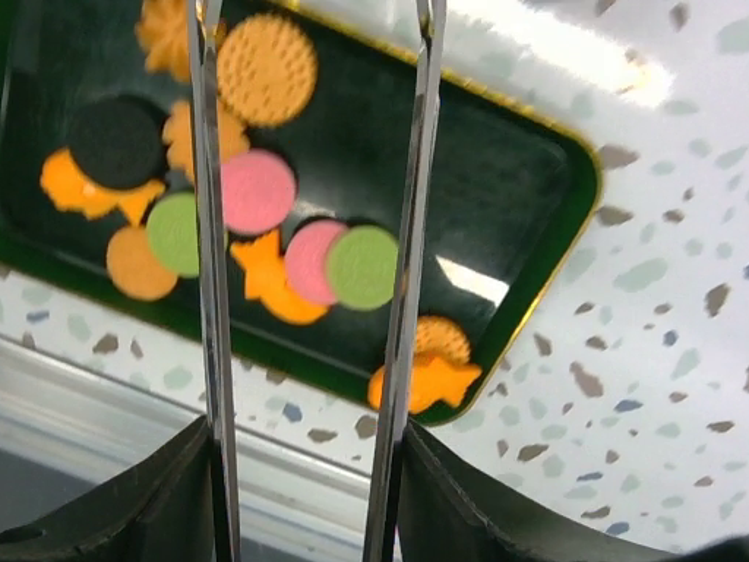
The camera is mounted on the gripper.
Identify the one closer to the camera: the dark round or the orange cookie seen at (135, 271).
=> The dark round
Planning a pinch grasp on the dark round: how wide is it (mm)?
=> Roughly 45 millimeters
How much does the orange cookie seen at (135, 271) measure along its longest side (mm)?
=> Roughly 43 millimeters
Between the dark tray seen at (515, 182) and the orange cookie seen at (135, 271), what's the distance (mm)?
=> Roughly 214 millimeters
